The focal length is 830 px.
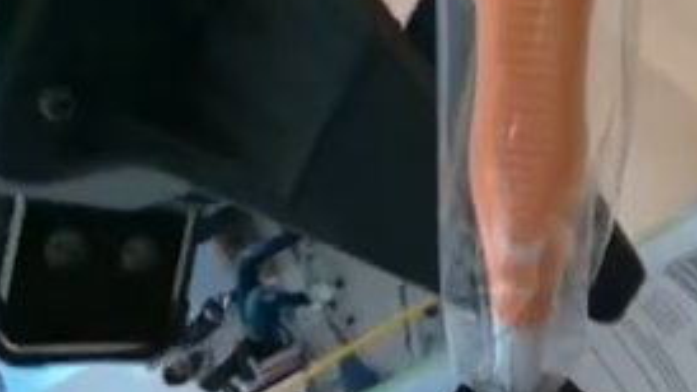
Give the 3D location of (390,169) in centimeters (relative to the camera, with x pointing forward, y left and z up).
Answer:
(10.5, -0.6, 0.3)

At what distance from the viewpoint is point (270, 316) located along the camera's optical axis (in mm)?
4855

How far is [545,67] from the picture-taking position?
89 mm

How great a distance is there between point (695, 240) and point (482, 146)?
0.827ft

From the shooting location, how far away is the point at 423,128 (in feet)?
0.337

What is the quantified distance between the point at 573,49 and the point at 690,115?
0.271 metres

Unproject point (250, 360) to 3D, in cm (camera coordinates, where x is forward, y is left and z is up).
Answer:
(498.9, 57.3, -99.2)

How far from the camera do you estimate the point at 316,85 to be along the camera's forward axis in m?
0.108

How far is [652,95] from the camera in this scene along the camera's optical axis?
349 mm

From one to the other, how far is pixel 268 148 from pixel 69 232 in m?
0.074

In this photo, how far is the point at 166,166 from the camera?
4.63 inches

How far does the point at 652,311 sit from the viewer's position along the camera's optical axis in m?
0.291

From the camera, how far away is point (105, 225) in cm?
17.6

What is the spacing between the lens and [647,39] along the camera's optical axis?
13.27 inches

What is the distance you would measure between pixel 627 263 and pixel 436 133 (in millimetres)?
41

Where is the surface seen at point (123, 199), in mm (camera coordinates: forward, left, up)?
(128, 33, -1)
